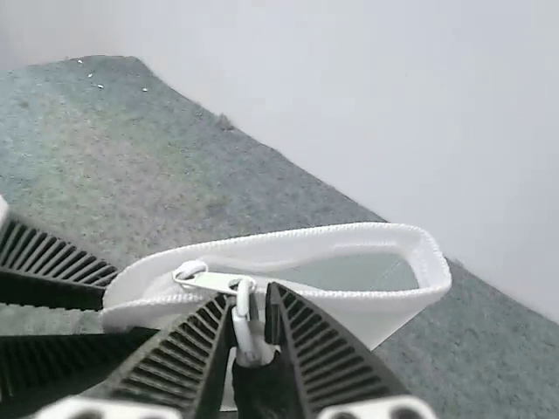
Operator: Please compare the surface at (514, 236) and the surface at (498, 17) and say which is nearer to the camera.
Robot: The surface at (498, 17)
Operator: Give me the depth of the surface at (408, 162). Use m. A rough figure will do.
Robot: 0.49 m
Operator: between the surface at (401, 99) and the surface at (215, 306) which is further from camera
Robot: The surface at (401, 99)
